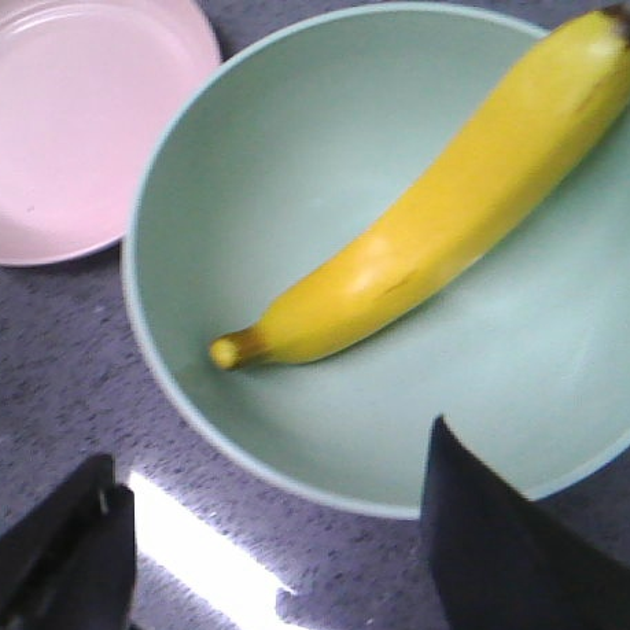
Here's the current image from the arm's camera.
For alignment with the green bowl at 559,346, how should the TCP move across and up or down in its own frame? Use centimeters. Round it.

12cm to the right; 4cm down.

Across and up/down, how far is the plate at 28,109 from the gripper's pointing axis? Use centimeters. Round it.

14cm to the left; 4cm up.

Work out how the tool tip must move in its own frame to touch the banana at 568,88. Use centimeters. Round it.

10cm to the right; 6cm up; 14cm forward.

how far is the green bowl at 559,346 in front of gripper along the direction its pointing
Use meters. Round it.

Roughly 0.16m.

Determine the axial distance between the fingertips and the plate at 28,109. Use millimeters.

Roughly 315mm.

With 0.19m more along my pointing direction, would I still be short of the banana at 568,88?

No.

